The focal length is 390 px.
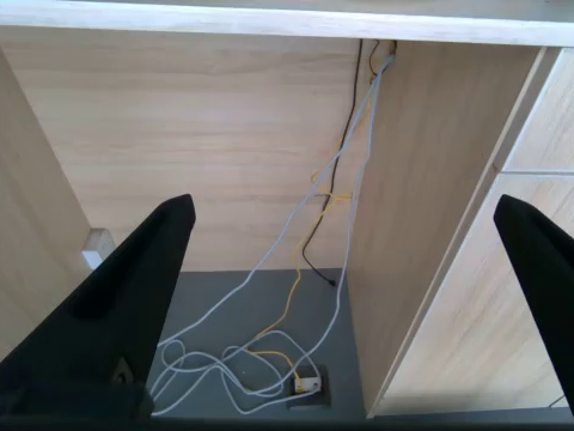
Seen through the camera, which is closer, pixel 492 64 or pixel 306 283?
pixel 492 64

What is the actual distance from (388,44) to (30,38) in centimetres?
69.0

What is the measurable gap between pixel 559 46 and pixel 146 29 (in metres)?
0.31

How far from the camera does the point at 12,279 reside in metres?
0.86

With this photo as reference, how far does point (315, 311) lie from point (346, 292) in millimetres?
116

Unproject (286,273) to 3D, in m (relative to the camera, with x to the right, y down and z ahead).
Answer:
(0.002, 0.190, 1.297)

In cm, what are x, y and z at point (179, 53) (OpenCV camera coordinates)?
(-21.2, -32.5, 83.5)

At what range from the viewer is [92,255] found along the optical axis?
3.717 feet

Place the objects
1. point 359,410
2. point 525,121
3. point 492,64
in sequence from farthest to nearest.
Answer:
point 359,410
point 492,64
point 525,121

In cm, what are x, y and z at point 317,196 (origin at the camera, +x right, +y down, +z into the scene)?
(8.6, -4.8, 109.4)

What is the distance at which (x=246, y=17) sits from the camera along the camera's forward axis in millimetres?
283

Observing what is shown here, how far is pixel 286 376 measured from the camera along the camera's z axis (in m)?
1.08

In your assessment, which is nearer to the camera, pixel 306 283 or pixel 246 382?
pixel 246 382

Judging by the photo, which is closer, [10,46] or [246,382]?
[10,46]

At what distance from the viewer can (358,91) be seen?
0.87 meters

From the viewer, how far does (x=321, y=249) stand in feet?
4.08

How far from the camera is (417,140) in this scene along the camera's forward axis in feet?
2.06

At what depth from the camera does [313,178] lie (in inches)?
41.34

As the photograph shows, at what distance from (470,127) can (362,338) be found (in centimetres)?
72.8

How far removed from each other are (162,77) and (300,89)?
11.46 inches

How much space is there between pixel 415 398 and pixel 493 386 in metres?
0.16

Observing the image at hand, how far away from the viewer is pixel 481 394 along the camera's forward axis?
0.82 m

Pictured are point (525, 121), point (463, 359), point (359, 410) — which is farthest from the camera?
point (359, 410)
